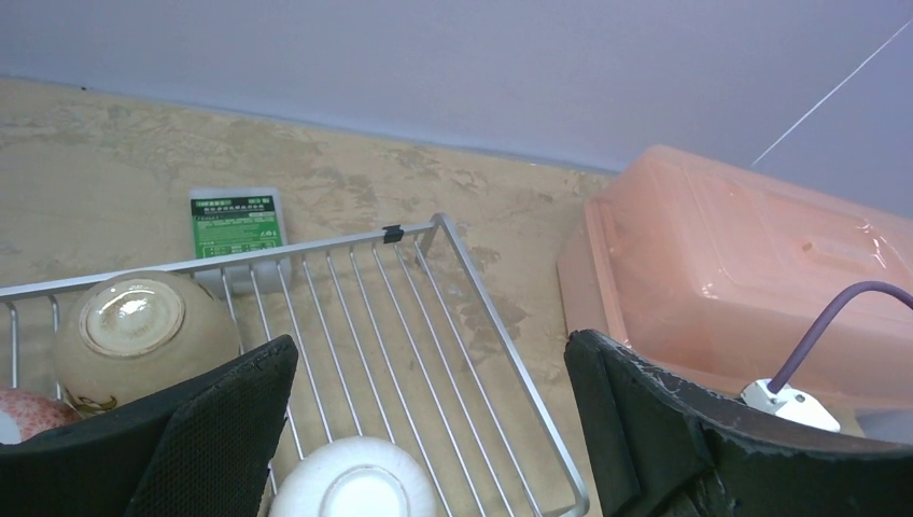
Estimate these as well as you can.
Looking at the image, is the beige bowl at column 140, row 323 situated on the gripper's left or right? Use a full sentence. To line up with the beige bowl at column 140, row 323, the gripper must shift left.
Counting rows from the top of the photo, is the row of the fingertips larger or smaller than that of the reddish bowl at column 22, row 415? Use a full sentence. The row number is smaller for the fingertips.
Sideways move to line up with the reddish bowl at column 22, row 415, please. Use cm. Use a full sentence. The sideways correction needed to align the end effector with the reddish bowl at column 22, row 415 is 25.4 cm to the left.
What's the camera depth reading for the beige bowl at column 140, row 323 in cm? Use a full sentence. The distance from the camera to the beige bowl at column 140, row 323 is 30.4 cm.
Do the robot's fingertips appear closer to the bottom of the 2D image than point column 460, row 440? No.
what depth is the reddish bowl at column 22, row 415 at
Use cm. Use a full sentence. In this image, the depth of the reddish bowl at column 22, row 415 is roughly 27.2 cm.
